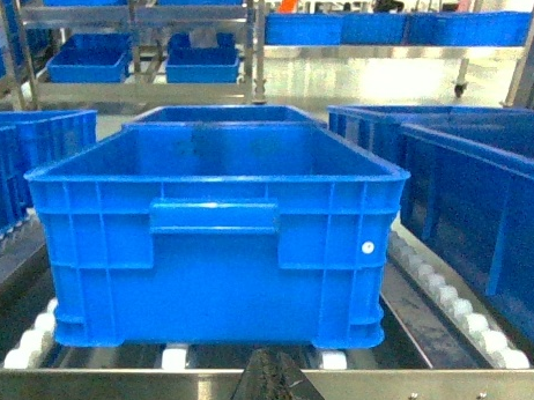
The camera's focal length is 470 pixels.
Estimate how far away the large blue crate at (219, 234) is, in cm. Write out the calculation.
Real span: about 28.3 cm
Edges: (46, 234), (387, 235)
Apparent span = sqrt((387 - 46)^2 + (235 - 234)^2) = 341 px
Distance = focal length * real span / apparent span = 470 * 28.3 / 341 = 39.0 cm
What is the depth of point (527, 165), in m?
0.439
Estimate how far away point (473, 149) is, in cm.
54.3
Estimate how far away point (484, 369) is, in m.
0.371
